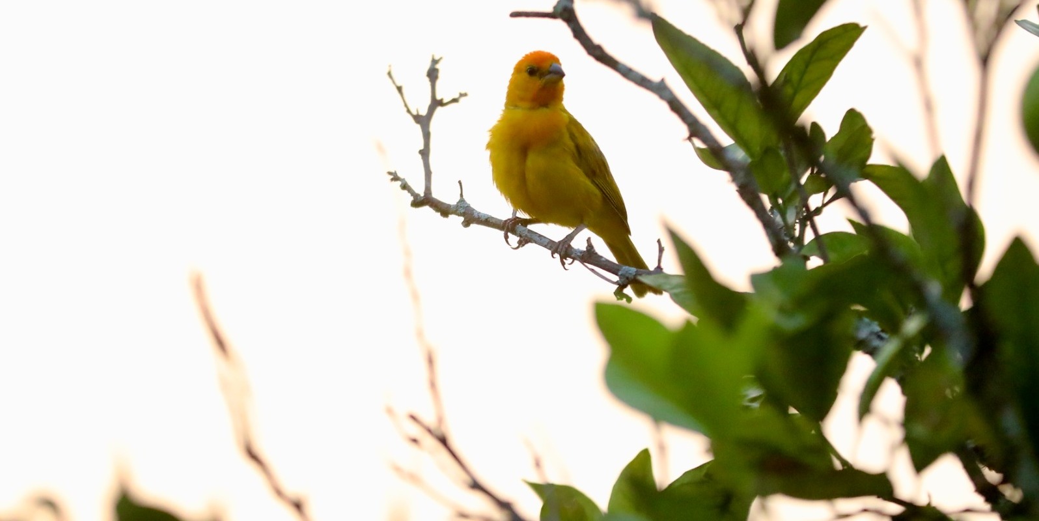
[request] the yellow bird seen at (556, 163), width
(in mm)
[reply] 53 mm
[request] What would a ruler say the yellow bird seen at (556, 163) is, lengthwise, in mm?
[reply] 128 mm
